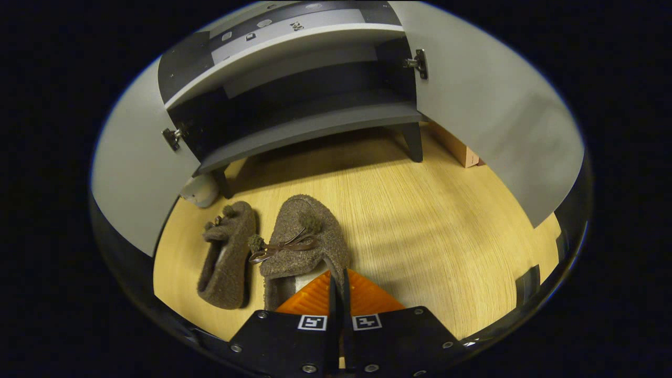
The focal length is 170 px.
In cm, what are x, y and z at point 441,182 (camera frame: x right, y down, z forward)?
(20.0, -2.2, 27.7)

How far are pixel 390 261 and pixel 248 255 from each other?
22.8cm

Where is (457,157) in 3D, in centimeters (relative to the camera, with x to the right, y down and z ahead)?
(27.5, -9.4, 30.6)

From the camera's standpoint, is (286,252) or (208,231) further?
(208,231)

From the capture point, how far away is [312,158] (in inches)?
16.44

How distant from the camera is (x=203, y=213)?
0.374m

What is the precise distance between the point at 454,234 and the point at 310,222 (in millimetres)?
215

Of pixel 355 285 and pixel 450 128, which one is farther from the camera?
pixel 450 128

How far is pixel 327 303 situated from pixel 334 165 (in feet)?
1.082

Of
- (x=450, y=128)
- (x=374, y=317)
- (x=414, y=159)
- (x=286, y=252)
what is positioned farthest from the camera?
(x=414, y=159)

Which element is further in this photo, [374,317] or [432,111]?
[432,111]

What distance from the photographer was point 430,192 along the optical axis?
0.269 metres

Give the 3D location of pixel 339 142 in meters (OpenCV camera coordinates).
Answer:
(0.006, -0.161, 0.446)

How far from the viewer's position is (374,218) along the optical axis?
0.261m

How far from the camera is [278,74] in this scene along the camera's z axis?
1.355 ft

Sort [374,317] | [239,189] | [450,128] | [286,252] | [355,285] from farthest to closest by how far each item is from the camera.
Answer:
[239,189] > [450,128] > [286,252] > [355,285] > [374,317]

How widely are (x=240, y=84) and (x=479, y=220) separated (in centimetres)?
80.1

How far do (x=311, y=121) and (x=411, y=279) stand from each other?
1.133 ft

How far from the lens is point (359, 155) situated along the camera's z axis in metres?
0.386

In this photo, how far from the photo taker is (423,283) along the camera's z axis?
0.170m

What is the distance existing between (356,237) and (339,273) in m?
0.122

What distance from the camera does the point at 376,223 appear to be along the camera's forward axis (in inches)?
9.97

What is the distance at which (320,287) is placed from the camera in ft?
0.354
